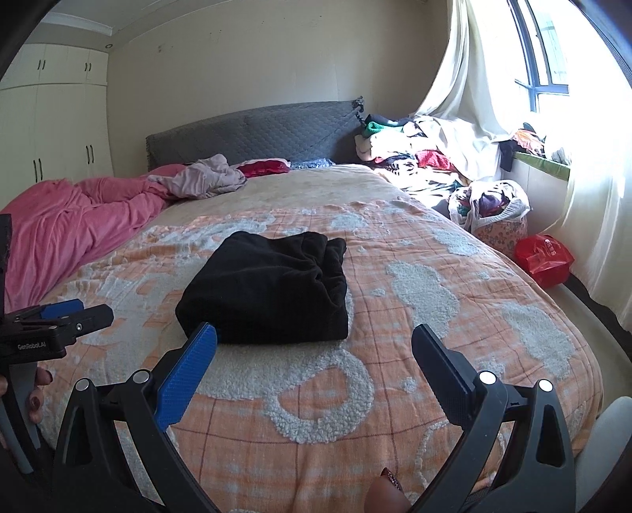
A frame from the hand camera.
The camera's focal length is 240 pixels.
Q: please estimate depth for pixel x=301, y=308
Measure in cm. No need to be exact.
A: That's 24 centimeters.
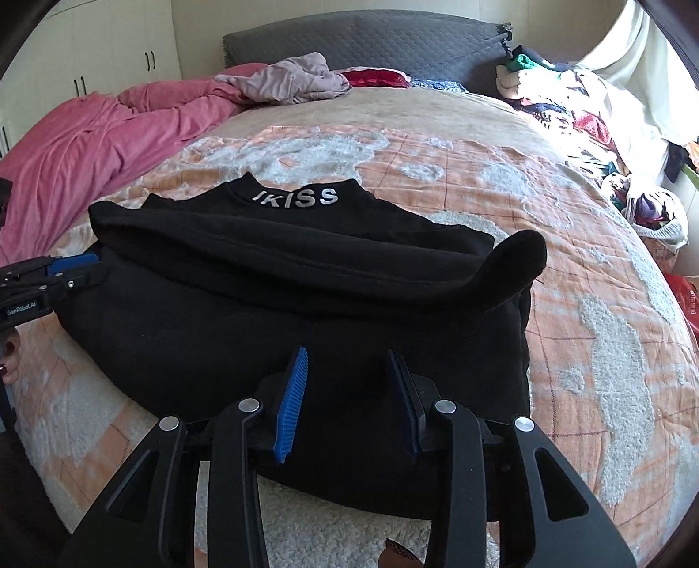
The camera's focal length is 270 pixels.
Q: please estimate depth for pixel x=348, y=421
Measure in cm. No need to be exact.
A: That's 11 centimeters.
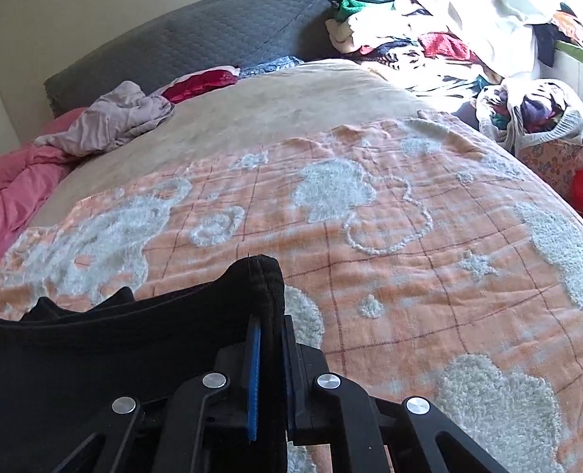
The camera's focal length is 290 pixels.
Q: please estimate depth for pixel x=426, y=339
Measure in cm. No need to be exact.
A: That's 16 centimeters.
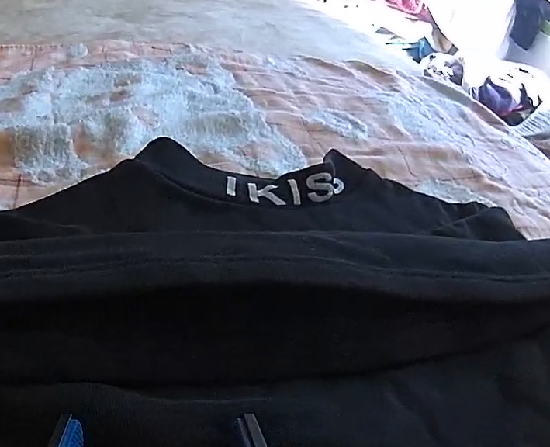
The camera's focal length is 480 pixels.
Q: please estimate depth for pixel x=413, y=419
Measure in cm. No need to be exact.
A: That's 16 centimeters.
